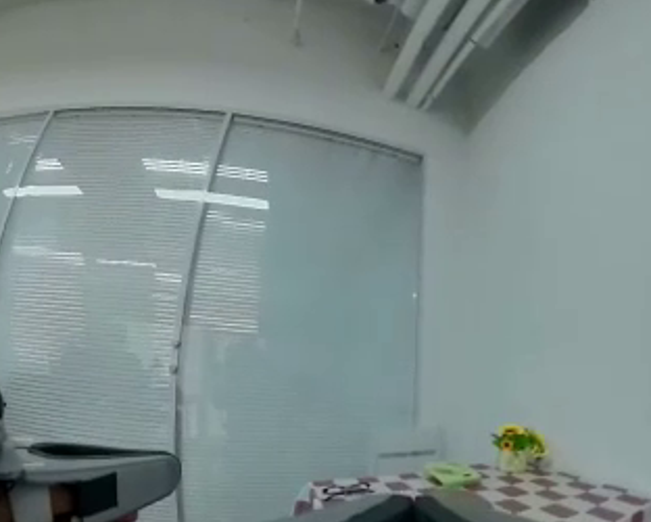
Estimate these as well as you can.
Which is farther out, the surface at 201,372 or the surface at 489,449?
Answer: Looks like the surface at 201,372.
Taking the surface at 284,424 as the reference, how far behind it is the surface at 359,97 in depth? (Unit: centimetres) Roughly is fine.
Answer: About 63cm.
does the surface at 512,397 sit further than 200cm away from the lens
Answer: No
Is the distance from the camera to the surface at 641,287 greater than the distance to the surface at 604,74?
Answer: No
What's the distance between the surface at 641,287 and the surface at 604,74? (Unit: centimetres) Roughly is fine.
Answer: I'd say 86cm.
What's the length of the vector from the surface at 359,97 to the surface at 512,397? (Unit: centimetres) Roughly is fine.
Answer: Best guess: 183cm.
